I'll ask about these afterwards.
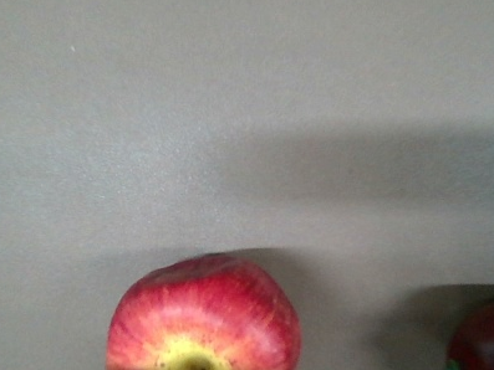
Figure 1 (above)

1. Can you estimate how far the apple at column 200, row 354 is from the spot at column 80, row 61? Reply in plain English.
Roughly 13.7cm in a straight line.
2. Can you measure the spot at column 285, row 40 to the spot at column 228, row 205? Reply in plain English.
About 7.2cm.
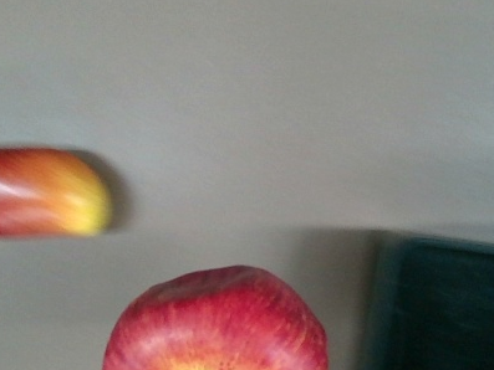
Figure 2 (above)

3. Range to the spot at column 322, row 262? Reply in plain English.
34.3cm or so.
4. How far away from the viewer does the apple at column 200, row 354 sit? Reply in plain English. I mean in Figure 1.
It's about 15.0cm away.
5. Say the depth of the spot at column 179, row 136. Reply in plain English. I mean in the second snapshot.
The depth is 34.9cm.
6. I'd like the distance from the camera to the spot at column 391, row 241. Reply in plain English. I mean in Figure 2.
I'd say 33.6cm.
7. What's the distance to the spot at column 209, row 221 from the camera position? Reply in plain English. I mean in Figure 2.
35.0cm from the camera.
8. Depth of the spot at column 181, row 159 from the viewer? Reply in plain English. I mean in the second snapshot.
Around 35.0cm.
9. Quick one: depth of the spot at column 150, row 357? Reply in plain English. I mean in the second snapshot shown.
I'd say 12.5cm.
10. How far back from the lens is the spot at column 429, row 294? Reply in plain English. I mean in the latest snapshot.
Roughly 33.3cm from the viewpoint.
